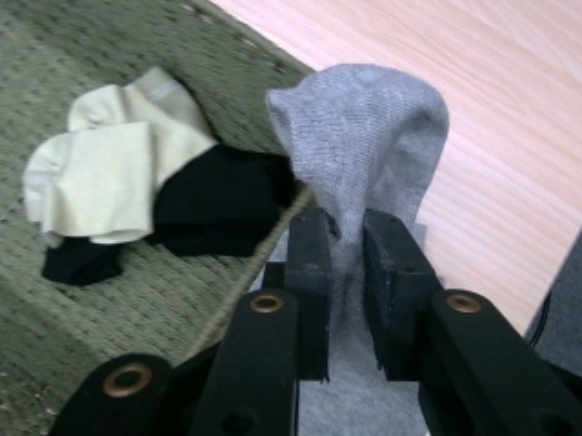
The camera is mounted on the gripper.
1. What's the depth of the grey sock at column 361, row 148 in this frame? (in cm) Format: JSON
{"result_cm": 9.0}
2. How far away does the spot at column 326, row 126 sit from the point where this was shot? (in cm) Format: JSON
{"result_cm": 9.0}
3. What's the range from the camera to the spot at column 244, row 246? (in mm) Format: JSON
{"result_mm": 275}
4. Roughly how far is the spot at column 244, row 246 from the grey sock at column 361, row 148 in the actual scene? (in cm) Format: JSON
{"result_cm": 19.5}
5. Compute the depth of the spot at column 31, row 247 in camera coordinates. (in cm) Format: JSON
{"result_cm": 30.4}
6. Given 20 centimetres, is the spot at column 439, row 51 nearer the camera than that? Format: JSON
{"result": false}
